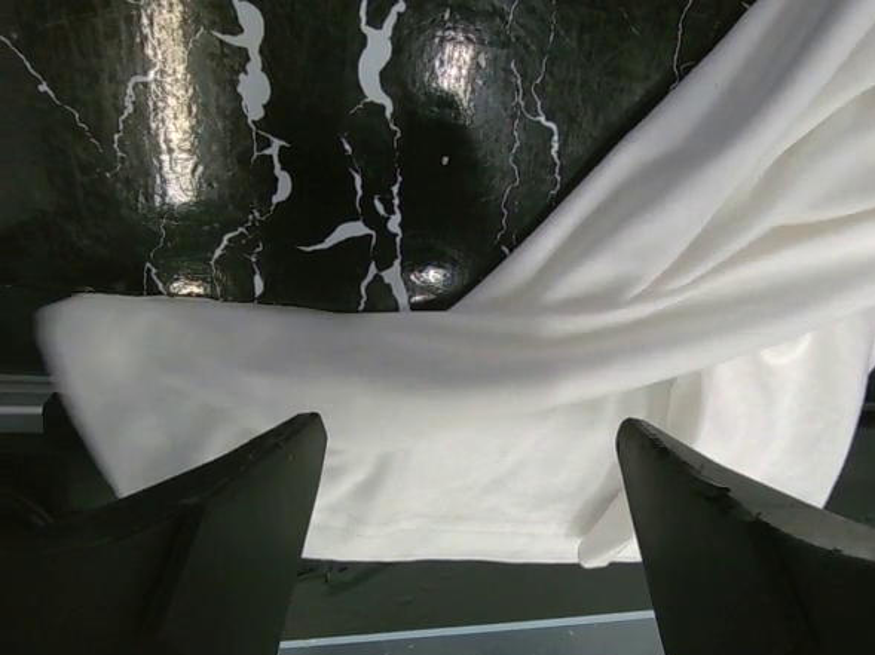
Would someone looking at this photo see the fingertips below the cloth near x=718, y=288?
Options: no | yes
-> yes
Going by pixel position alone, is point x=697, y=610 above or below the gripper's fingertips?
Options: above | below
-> below
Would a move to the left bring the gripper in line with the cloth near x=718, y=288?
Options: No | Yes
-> No
